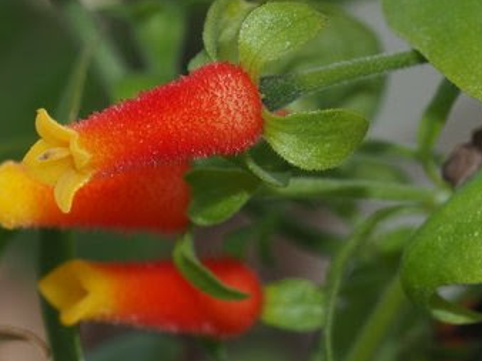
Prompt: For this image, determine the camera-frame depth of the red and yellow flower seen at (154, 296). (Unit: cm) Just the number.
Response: 24.8

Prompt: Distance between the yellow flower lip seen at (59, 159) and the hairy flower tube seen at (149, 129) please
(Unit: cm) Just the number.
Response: 1.0

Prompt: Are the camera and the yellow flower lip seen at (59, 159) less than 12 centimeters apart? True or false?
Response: False

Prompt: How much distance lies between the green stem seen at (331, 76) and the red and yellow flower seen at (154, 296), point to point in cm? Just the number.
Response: 4.3

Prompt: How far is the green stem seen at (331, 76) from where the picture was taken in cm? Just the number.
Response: 22.0

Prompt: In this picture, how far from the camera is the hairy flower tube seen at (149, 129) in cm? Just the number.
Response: 21.4

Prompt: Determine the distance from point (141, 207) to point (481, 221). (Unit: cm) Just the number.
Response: 4.3

